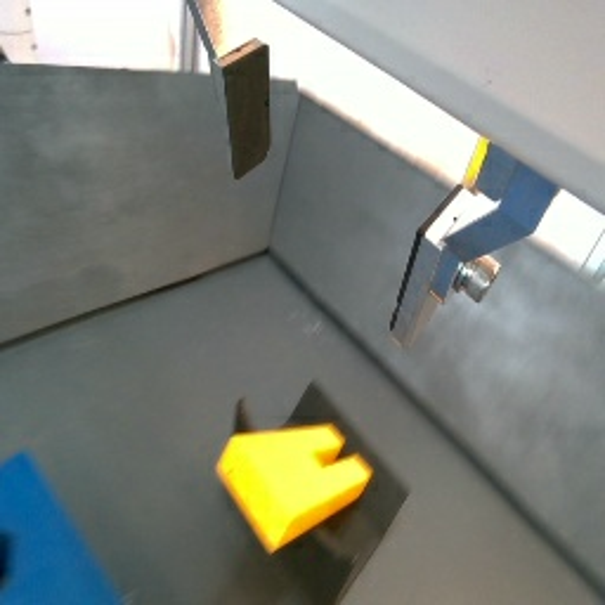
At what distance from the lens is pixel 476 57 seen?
0.063 m

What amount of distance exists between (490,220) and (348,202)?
46.3 cm

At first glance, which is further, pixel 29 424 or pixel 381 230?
pixel 381 230

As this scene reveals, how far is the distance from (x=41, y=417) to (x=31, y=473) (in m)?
0.097

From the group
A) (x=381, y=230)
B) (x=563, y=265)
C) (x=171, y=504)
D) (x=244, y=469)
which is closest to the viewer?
(x=244, y=469)

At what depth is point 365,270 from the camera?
506 millimetres

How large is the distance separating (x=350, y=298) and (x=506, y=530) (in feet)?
0.853

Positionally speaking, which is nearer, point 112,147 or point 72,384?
point 72,384

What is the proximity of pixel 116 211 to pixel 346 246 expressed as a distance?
297mm

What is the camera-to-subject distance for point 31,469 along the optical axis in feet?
0.800

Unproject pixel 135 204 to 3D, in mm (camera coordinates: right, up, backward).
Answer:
(-192, 91, -444)

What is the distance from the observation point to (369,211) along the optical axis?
20.80 inches

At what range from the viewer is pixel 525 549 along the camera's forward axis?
13.89 inches

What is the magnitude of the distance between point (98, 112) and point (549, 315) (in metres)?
0.545

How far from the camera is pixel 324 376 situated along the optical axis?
1.437 ft

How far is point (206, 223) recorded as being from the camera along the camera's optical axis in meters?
0.505

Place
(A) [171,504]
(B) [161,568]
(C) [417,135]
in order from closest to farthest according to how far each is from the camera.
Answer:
(B) [161,568], (A) [171,504], (C) [417,135]

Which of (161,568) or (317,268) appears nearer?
(161,568)

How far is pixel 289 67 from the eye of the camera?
2.403ft

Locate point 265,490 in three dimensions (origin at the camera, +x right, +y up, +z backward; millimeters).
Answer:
(-17, -79, -210)

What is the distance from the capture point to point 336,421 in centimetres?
35.6

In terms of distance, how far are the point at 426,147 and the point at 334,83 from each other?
199mm

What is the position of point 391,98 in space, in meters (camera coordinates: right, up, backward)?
(0.158, 0.257, -0.608)
